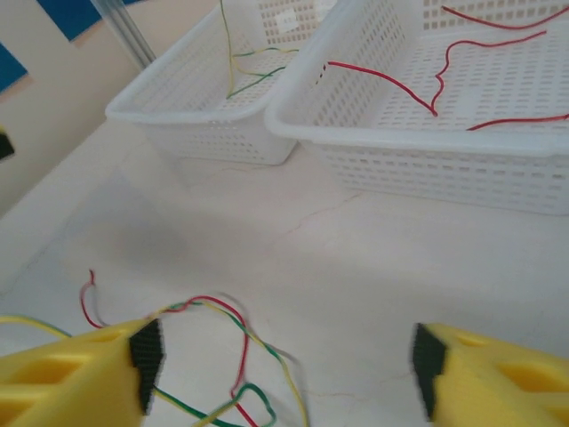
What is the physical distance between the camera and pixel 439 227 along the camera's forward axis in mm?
287

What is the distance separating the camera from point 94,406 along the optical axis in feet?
0.21

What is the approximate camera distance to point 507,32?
40.8cm

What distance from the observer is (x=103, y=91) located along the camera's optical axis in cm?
78.5

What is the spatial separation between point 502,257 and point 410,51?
0.32 m

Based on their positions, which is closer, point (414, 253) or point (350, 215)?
point (414, 253)

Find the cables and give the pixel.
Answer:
(244, 358)

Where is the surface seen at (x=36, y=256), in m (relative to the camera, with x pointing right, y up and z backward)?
(-0.340, -0.060, -0.478)

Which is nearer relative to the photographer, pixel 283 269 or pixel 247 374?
pixel 247 374

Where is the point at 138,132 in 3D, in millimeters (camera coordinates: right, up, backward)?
(-258, 145, -621)

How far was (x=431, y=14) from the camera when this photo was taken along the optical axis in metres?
0.45

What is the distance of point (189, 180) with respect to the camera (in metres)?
0.46

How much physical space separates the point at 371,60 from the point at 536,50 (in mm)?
172

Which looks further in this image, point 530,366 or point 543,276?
point 543,276

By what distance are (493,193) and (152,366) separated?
0.845ft

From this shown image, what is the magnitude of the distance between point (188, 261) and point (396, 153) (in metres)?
0.23

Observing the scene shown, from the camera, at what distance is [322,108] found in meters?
0.34

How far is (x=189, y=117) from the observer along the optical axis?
342 mm
